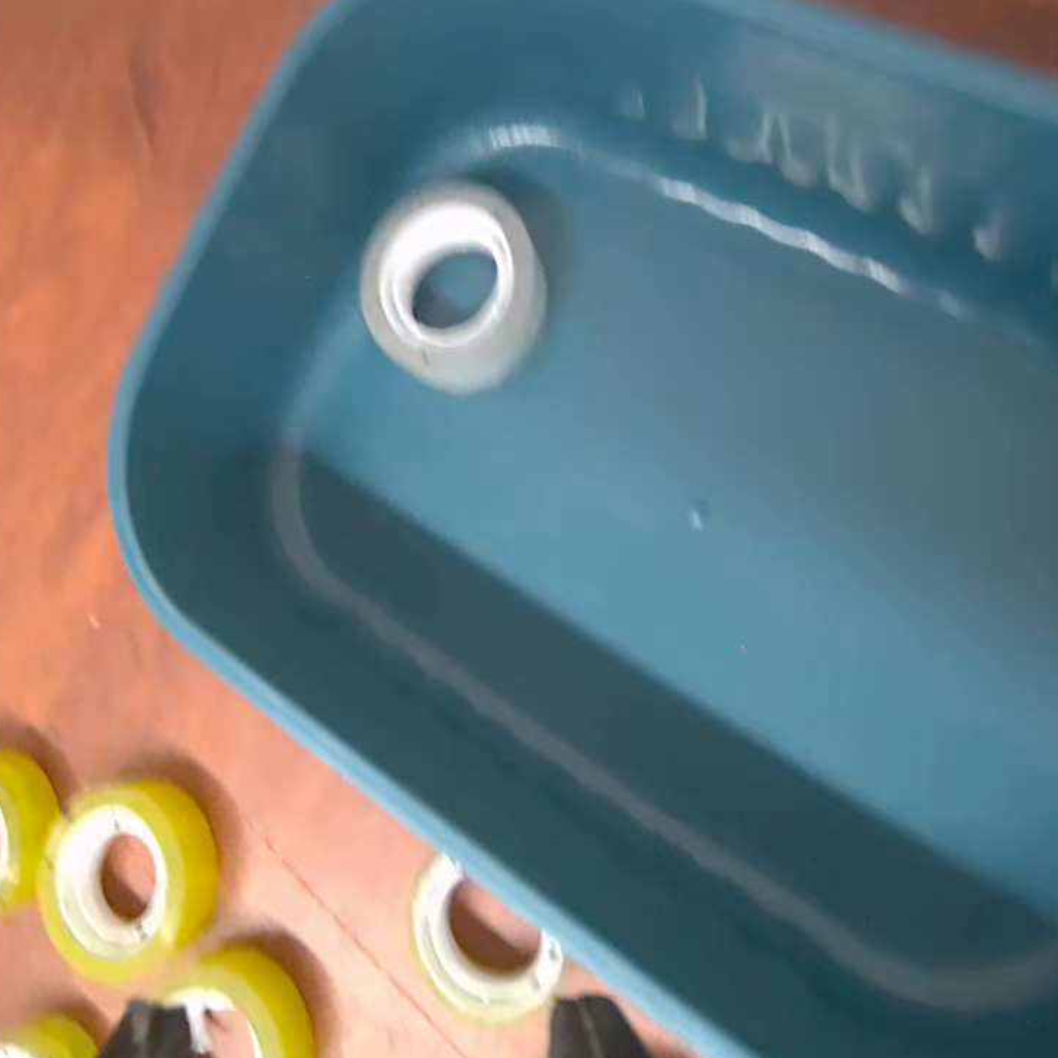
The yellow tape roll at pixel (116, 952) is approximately five centimetres in width.
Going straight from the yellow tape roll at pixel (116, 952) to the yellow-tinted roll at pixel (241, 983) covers four centimetres.
